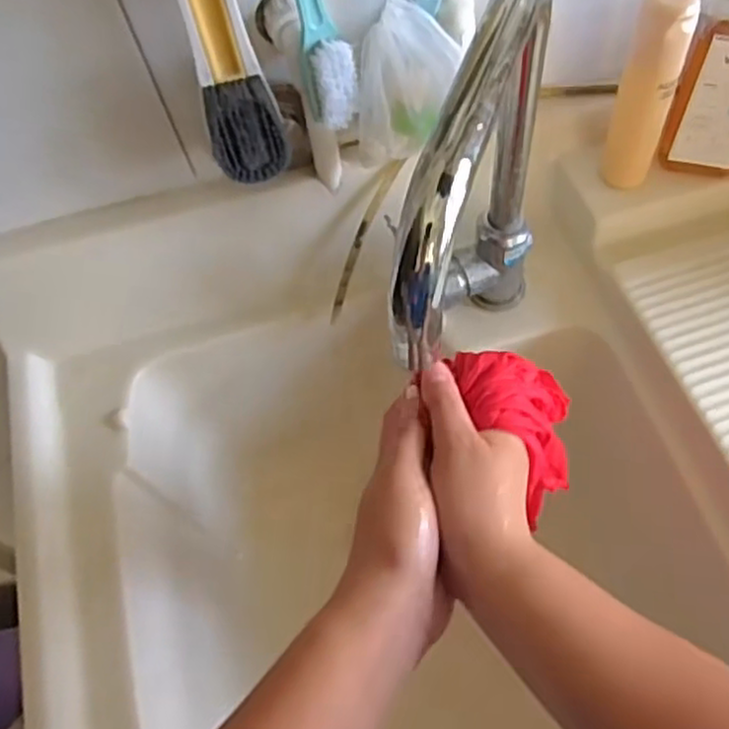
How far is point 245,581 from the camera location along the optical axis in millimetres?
726

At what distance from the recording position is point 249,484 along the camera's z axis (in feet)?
2.406

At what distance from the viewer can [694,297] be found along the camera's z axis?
55.4 cm

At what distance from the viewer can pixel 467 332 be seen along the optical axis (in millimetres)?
606

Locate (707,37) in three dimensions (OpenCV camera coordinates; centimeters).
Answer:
(24.6, -23.4, 47.5)

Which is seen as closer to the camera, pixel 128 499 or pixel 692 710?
pixel 692 710

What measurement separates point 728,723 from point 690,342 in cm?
31.7

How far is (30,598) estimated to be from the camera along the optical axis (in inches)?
20.56

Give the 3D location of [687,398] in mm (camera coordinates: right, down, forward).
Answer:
(241, 25, 518)

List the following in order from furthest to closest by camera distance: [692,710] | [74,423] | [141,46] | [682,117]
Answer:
[74,423]
[682,117]
[141,46]
[692,710]

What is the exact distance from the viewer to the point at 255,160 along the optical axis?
0.500m

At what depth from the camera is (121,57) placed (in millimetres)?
472

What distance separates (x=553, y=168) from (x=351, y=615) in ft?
1.399

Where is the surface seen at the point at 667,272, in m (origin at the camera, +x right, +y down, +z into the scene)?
(0.250, -0.076, 0.567)

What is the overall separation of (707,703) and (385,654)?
0.450ft

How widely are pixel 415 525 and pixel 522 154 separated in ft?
0.836

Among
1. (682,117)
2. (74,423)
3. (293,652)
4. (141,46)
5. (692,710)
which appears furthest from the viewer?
(74,423)

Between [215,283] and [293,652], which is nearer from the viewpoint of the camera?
[293,652]

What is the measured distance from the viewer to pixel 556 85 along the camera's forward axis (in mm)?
592

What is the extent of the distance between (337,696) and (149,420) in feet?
1.093

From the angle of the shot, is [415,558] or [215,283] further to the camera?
[215,283]

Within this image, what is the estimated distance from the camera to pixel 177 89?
1.680ft

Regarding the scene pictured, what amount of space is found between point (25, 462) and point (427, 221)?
414 mm
